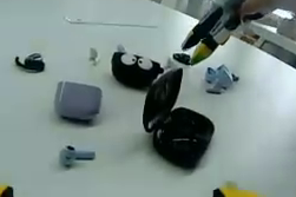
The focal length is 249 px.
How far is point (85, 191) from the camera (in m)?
0.17
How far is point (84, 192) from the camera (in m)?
0.17
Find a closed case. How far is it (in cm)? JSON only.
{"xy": [78, 102], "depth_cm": 24.8}
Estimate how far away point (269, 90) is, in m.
0.47
